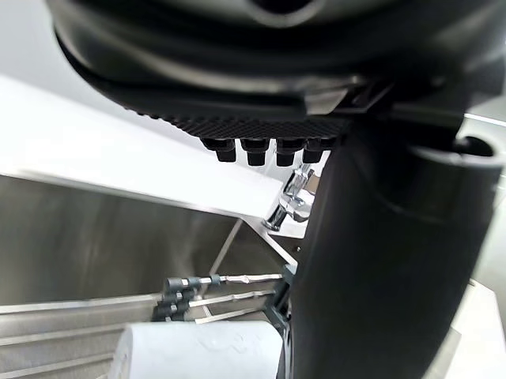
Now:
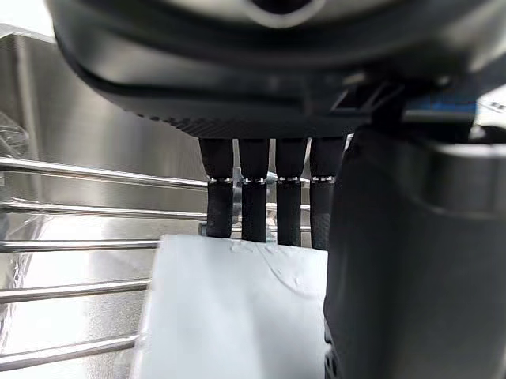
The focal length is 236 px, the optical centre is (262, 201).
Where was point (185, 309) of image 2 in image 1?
out of view
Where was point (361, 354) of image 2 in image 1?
on the gripper
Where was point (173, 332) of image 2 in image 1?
out of view
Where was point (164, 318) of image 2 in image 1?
out of view
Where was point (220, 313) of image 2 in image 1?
out of view
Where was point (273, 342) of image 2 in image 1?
out of view
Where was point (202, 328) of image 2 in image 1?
out of view
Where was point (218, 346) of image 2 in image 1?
out of view
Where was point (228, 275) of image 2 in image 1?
out of view
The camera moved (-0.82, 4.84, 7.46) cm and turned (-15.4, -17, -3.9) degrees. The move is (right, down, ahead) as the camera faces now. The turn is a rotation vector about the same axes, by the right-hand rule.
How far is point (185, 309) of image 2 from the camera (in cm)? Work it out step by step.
In image 1: out of view, so can't triangulate
Estimated depth ≈ 9.2 cm
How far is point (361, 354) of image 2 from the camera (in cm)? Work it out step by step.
In image 1: it moves with the camera, so can't triangulate
Estimated depth ≈ 5.5 cm
